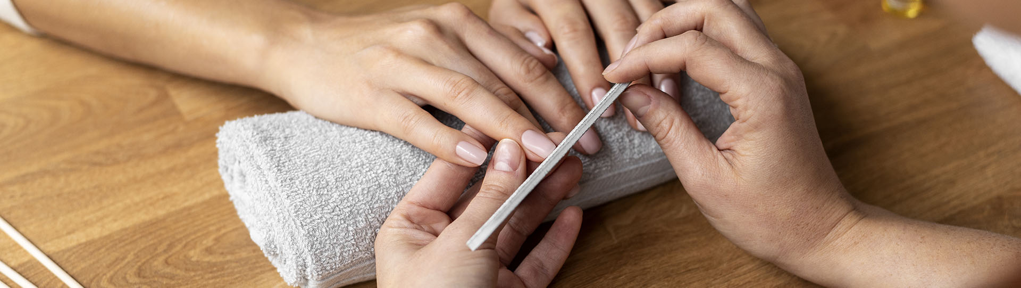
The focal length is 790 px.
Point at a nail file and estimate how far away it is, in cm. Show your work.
Pixel: (543, 169)
Opposite edges: (470, 246), (625, 83)
Size in pixels = √((625 - 470)² + (246 - 83)²) = 225 px
Physical size ≈ 14.5 cm
Distance = focal length · physical size / size in pixels = 790 · 14.5 / 225 = 50.9 cm
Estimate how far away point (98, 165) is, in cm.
67.0
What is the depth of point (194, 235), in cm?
62.4
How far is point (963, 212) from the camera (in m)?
0.644
